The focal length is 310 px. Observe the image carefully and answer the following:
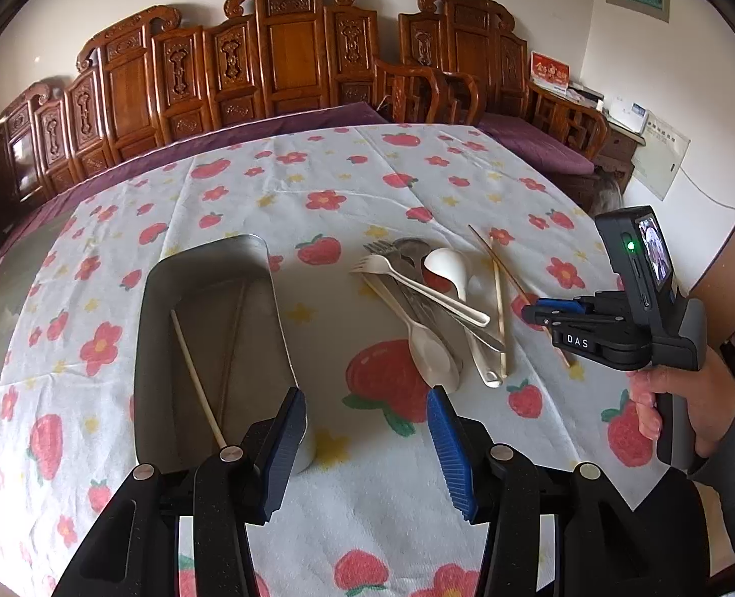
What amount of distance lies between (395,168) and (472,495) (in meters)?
0.50

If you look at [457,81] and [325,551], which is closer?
[325,551]

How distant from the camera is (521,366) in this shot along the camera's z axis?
25.1 cm

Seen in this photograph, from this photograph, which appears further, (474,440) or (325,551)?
(325,551)

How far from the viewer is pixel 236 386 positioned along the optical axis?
0.756 feet

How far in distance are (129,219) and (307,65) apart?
3.244 feet

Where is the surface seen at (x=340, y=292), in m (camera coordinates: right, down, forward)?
(-0.026, -0.005, 0.300)

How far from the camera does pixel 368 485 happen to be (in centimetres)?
18.6

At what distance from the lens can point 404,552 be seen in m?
0.15

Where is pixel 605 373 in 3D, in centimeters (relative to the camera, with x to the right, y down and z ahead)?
(24.7, 7.3, 24.4)

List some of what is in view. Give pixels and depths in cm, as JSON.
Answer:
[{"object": "metal tray", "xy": [262, 286], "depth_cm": 29.9}, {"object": "pale chopstick", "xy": [195, 378], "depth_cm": 22.6}]

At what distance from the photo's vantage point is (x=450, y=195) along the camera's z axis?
0.43 metres

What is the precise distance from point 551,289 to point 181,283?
405 mm

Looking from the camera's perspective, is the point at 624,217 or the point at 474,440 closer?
the point at 474,440

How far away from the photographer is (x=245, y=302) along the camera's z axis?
28.6 centimetres

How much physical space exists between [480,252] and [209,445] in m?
0.34

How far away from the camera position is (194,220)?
0.38m

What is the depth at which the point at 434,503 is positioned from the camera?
0.18 meters
